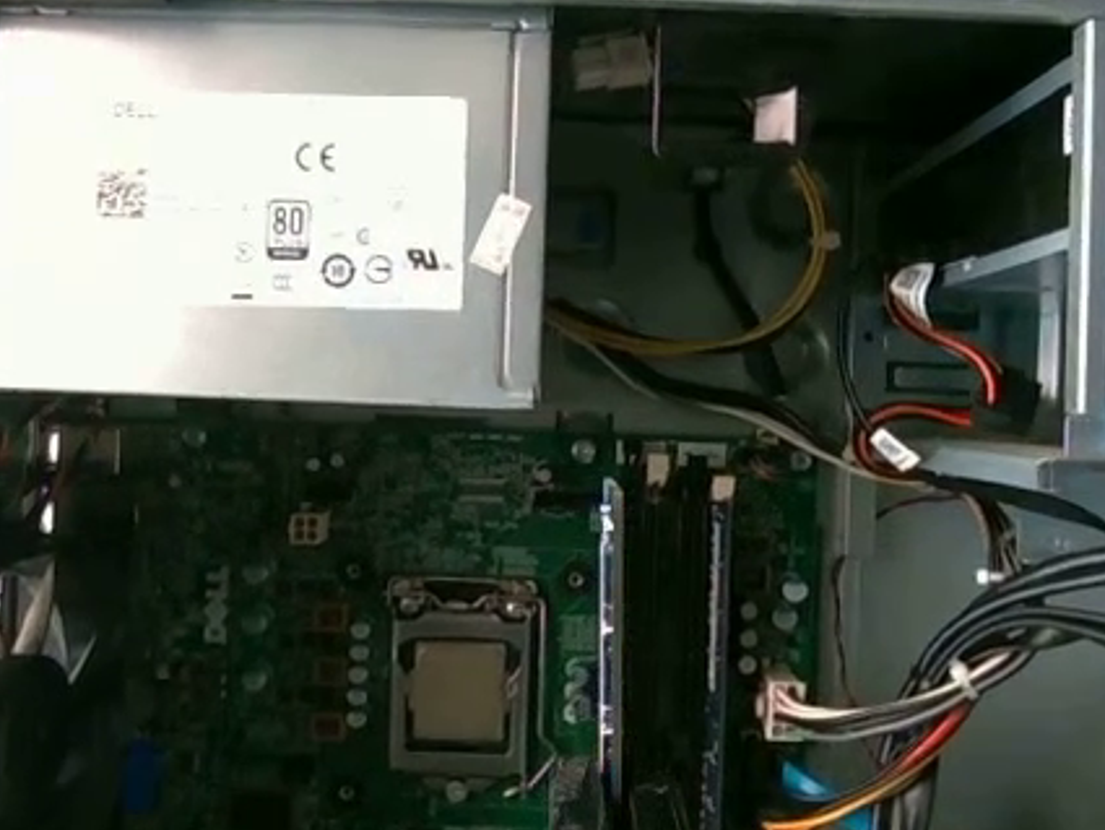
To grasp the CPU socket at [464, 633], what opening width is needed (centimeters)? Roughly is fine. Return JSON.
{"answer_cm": 5}
